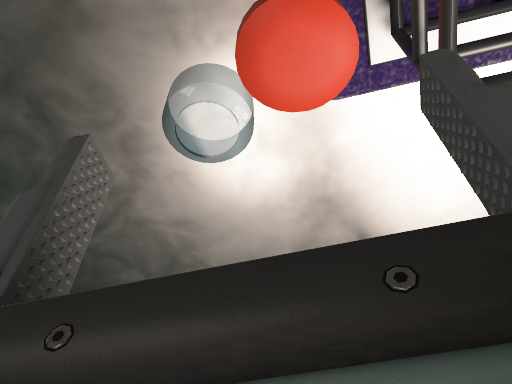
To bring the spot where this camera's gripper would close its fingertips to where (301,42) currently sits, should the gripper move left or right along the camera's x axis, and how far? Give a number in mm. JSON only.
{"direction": "right", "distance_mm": 25}

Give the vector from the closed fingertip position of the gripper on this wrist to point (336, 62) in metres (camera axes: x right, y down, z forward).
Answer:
(0.046, -0.048, 0.095)

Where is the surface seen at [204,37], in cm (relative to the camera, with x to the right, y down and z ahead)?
(-4.2, -12.5, 35.8)

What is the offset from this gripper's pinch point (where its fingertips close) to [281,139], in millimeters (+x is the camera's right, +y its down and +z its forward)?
(25, -26, 268)

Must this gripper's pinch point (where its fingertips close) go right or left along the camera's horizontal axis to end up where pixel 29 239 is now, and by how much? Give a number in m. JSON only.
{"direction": "left", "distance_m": 0.056}

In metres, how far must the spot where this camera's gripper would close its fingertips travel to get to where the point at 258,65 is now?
0.106

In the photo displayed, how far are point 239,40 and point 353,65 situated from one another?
0.066 meters

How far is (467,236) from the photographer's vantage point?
6.2cm

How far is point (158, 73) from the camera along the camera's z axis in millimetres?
377

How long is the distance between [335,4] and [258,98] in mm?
67

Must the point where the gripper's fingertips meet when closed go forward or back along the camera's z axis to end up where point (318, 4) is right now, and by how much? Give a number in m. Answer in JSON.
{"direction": "forward", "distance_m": 0.079}

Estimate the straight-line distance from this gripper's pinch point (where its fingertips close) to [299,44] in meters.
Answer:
0.107

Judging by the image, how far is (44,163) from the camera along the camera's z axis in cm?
43.2

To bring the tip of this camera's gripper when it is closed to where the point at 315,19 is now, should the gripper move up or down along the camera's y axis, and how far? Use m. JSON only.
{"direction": "up", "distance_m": 0.066}

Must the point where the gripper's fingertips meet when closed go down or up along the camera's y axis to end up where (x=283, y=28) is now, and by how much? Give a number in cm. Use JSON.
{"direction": "up", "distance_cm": 6.2}

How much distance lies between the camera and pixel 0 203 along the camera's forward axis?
1.517 ft

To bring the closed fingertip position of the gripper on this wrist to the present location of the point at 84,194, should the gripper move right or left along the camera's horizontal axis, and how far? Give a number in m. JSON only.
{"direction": "left", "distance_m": 0.054}

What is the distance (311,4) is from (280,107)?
6.1 centimetres

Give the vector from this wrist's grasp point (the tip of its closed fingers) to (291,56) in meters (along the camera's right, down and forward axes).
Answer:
(0.020, -0.050, 0.092)

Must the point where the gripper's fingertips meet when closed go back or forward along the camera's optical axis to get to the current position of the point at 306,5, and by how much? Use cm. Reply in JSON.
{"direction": "forward", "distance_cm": 7.8}
